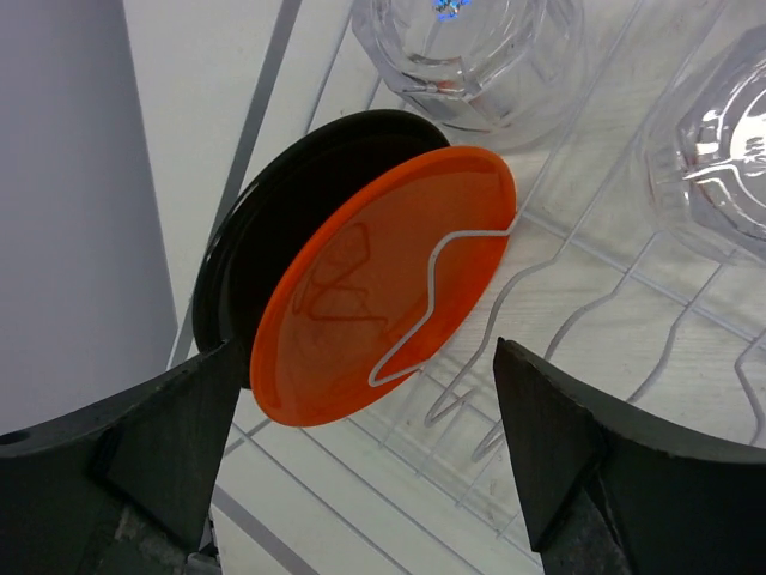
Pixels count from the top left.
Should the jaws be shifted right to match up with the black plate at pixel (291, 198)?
No.
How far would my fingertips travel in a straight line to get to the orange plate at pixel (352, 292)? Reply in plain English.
Measured at the fingertips, my distance to the orange plate at pixel (352, 292) is 5.0 centimeters.
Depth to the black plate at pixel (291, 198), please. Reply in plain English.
Seen from the camera, the black plate at pixel (291, 198) lies at a depth of 16.7 centimeters.
